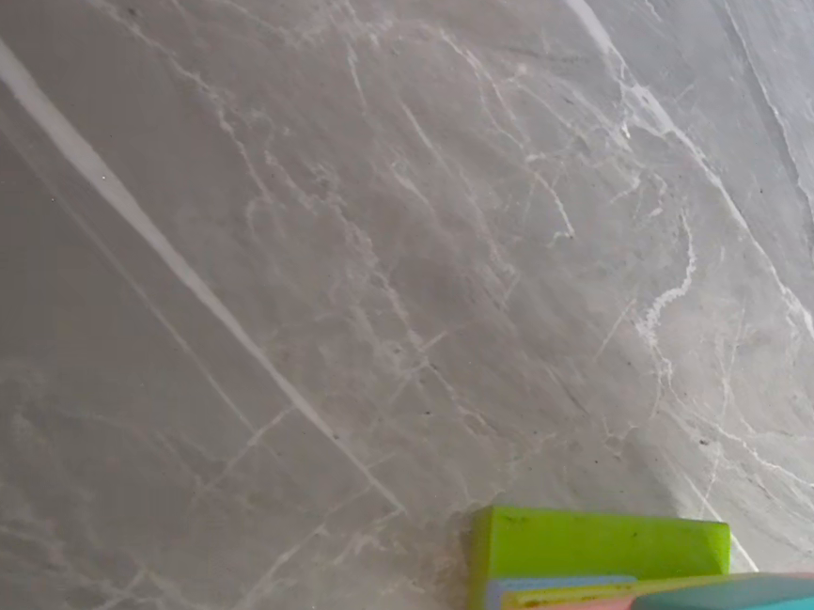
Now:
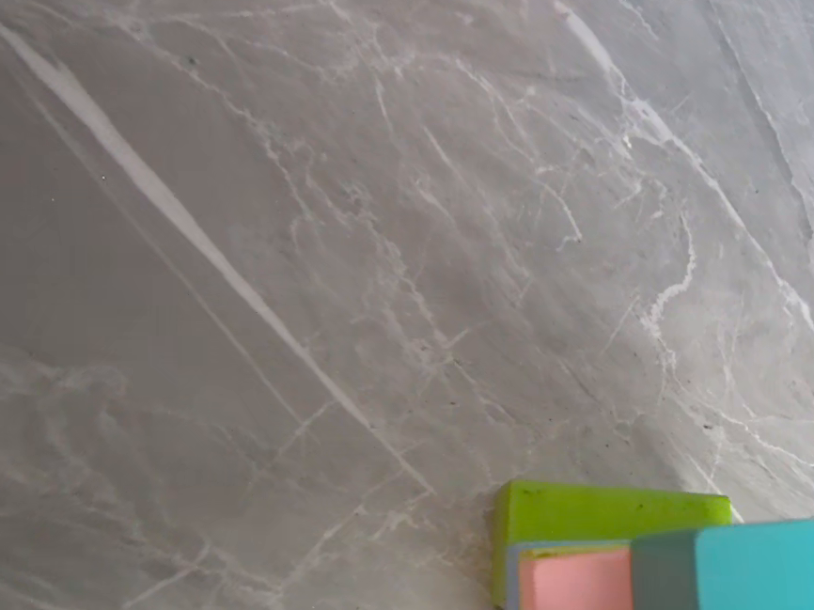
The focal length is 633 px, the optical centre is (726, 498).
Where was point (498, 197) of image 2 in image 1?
[483, 186]
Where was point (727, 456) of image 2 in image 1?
[724, 474]
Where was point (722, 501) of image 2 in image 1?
[721, 529]
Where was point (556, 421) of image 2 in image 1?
[542, 434]
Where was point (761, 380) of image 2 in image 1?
[761, 393]
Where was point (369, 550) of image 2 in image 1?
[330, 576]
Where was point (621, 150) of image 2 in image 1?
[619, 140]
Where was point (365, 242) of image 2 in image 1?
[332, 229]
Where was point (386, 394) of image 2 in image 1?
[353, 401]
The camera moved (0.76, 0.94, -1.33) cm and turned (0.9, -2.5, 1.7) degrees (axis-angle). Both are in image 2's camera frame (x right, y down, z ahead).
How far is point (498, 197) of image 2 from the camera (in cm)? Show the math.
Match in image 1: (483, 186)
Lens distortion: small, but non-square pixels can throw off triangulation
Depth by eye ≈ 18.9 cm
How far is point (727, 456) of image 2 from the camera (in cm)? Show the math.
Match in image 1: (724, 474)
Lens distortion: small
With the camera's turn undone = (724, 474) rotated by (-0.9, 2.5, -1.7) degrees = (751, 484)
Shift in y = 484 - 456 = 28 px
Pixels from centre = 484 - 498 = -14 px
Depth = (focal length * move down - pixels from centre * move ahead) / shift = (633 * 0.94 - (-14) * (-1.33)) / 28 = (595.02 - 18.62) / 28 = 576.4 / 28 = 20.6 cm
